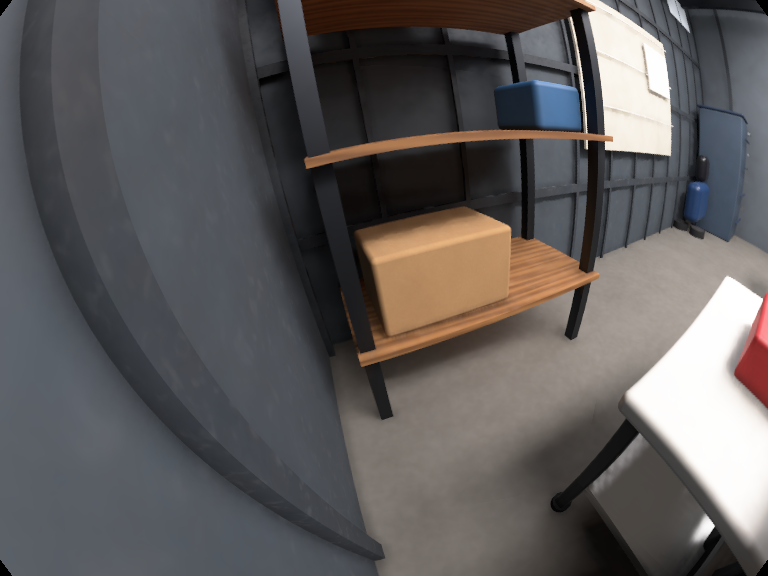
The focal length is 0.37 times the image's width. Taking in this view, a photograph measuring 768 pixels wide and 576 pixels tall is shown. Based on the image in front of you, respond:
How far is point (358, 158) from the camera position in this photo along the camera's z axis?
130.3 cm

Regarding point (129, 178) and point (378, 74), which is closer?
point (129, 178)

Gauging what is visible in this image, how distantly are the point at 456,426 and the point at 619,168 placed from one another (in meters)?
2.511

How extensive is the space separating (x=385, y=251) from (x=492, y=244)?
396 millimetres

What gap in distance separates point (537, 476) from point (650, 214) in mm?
3195

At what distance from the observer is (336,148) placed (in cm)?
125.3

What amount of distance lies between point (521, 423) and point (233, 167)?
4.630 feet

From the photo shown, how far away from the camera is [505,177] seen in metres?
1.543

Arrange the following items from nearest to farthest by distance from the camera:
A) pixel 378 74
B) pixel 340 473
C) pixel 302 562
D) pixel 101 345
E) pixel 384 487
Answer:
pixel 101 345, pixel 302 562, pixel 340 473, pixel 384 487, pixel 378 74

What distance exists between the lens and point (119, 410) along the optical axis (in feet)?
0.427

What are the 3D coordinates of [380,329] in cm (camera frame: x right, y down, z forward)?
(-1.4, 16.4, 111.4)

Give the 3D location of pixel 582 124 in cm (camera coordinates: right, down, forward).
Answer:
(146.1, -120.3, 148.0)

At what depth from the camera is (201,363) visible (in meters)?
0.224

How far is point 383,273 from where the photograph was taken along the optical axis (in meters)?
0.917

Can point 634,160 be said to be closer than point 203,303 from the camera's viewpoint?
No

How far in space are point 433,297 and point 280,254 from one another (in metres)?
0.589

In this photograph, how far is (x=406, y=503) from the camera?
2.812 feet

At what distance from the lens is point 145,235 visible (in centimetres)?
22.0

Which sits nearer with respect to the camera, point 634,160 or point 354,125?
point 354,125

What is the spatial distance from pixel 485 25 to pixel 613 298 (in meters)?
1.941

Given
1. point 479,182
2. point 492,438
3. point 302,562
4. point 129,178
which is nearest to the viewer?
point 129,178

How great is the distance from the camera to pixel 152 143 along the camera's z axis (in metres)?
0.236

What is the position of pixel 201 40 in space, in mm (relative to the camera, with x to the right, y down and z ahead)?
(-416, -564, 371)
